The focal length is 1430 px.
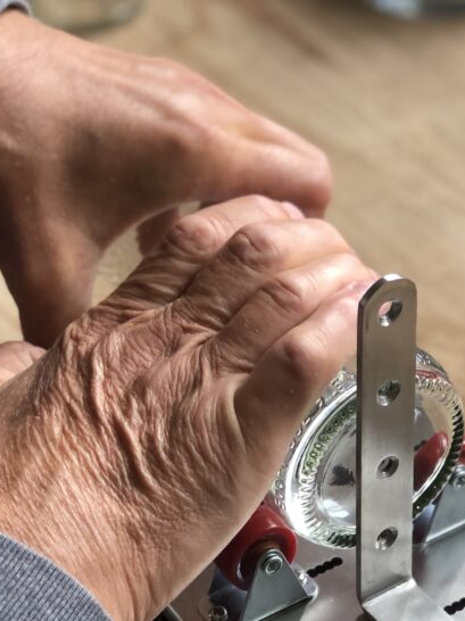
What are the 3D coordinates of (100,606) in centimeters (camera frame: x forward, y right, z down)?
(52, -5, 11)

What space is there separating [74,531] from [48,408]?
6 centimetres

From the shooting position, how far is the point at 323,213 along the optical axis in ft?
2.50

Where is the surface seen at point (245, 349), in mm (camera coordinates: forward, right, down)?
(558, 5, 15)

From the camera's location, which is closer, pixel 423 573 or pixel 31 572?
pixel 31 572

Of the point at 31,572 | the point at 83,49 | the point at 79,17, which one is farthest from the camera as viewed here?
the point at 79,17

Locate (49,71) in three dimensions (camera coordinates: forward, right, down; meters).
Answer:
(0.70, -0.09, -0.12)

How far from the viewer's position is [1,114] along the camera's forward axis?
2.26 ft

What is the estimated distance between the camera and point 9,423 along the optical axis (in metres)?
0.57

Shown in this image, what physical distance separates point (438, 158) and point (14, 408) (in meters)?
0.42

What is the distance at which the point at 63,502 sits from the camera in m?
0.54

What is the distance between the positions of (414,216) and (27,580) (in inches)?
16.5

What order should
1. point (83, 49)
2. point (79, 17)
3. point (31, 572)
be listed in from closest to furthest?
point (31, 572)
point (83, 49)
point (79, 17)

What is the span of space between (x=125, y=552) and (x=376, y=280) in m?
0.14

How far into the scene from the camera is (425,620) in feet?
1.91

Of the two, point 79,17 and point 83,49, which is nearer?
point 83,49

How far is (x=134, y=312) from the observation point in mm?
600

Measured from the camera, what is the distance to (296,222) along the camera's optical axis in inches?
23.4

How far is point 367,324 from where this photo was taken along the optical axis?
520 mm

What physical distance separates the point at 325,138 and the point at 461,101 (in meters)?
0.10

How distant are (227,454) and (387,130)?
0.44 metres

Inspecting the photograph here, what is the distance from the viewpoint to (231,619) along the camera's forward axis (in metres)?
0.59
